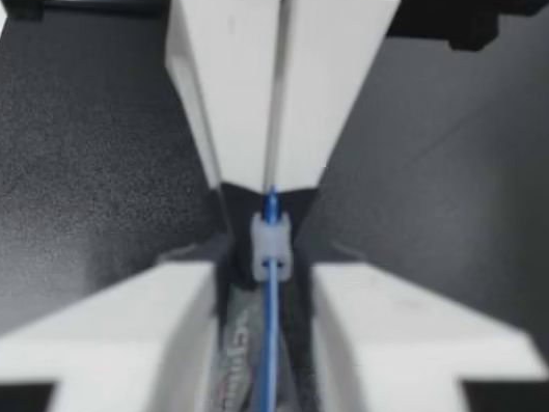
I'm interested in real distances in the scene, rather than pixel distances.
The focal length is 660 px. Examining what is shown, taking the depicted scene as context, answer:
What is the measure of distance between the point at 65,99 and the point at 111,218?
7.3 cm

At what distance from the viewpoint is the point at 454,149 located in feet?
1.23

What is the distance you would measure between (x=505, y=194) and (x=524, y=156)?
1.21 inches

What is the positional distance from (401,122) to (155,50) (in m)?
0.14

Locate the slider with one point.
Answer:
(271, 246)

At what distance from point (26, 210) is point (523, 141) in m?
0.28

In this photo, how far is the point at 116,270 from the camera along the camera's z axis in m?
0.31

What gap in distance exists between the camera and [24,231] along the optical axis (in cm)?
30.8

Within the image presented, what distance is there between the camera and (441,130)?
381mm

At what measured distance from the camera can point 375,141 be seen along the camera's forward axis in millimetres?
368

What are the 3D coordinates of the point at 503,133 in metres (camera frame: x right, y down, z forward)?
(0.133, -0.042, 0.388)

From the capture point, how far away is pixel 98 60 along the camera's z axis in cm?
35.9

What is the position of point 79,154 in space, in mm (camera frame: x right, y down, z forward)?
(-98, -26, 331)

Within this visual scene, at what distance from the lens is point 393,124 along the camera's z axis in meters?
0.38

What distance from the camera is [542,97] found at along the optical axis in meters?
0.41
